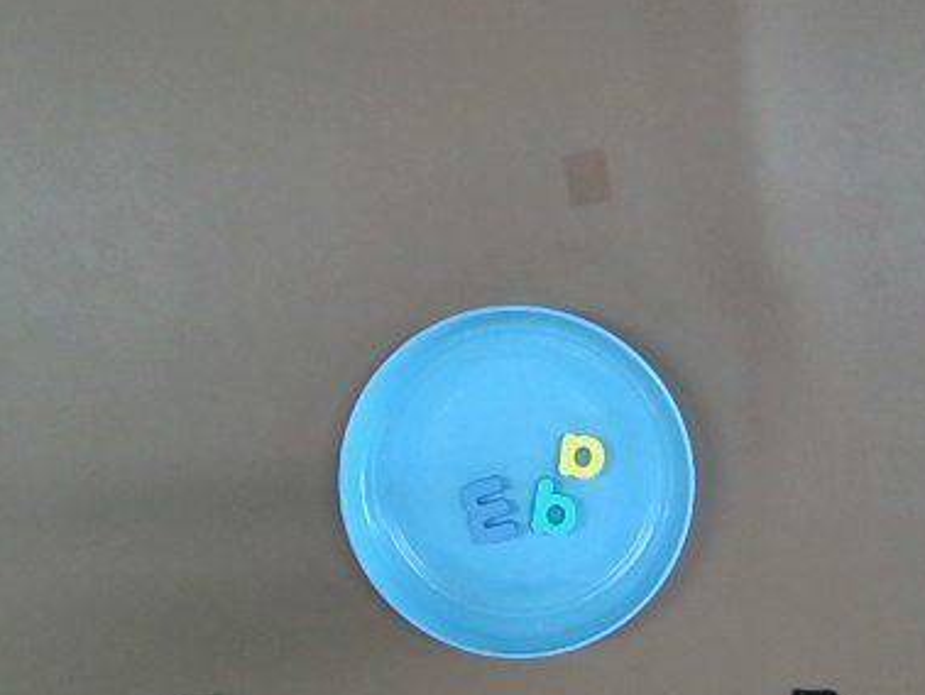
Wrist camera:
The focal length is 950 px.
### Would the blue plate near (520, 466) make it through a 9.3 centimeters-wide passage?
No

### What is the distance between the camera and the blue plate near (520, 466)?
Depth: 54.5 centimeters.

